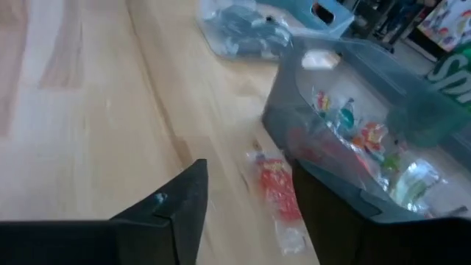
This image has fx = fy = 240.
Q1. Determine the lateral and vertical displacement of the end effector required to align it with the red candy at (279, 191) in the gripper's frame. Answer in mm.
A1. Move the gripper 24 millimetres to the right and 54 millimetres down.

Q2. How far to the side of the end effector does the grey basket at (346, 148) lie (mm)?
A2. 63 millimetres to the right.

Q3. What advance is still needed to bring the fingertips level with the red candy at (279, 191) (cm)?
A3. 6.3 centimetres more.

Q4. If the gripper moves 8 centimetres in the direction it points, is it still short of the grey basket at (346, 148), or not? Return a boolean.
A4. False

